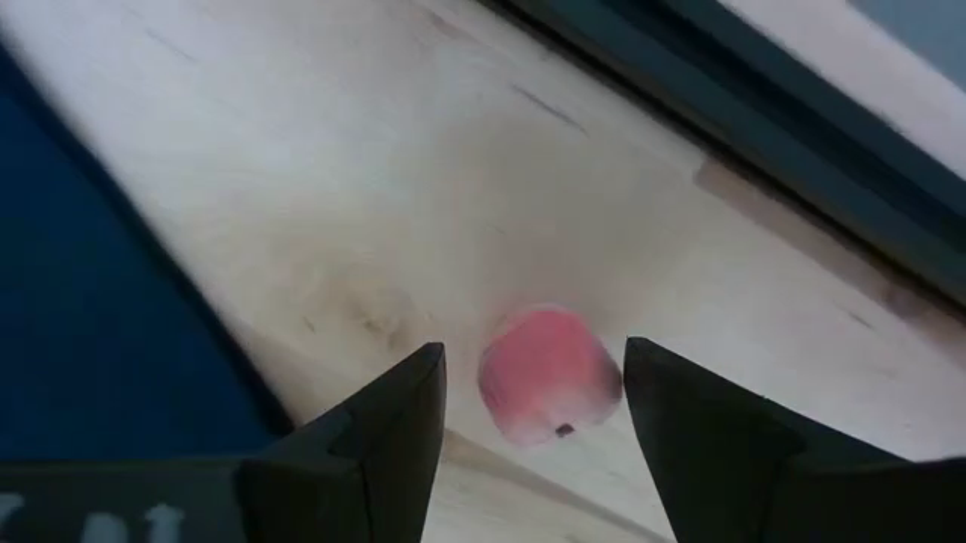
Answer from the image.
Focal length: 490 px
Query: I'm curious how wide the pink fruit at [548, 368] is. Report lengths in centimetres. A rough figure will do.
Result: ~3 cm
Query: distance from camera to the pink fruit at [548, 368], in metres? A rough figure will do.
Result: ~0.11 m
